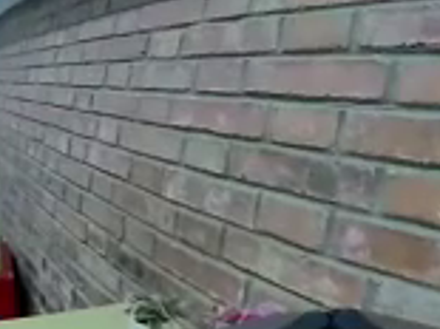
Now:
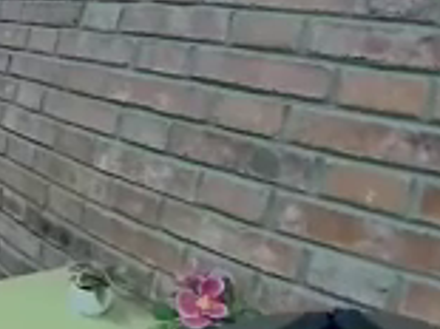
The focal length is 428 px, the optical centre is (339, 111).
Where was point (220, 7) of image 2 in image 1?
[269, 15]
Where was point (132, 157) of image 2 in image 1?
[195, 183]
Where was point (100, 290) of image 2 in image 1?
[156, 324]
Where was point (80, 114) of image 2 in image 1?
[150, 144]
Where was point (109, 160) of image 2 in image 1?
[175, 188]
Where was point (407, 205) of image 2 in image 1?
out of view
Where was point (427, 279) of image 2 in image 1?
out of view
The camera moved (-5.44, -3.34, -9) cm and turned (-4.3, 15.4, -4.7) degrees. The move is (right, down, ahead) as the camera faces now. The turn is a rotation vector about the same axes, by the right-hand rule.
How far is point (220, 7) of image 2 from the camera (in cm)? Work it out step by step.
In image 1: (269, 15)
Lens distortion: too large to triangulate
Depth by eye: about 60.4 cm
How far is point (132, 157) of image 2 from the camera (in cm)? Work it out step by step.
In image 1: (195, 183)
Lens distortion: too large to triangulate
Depth by eye: about 63.8 cm
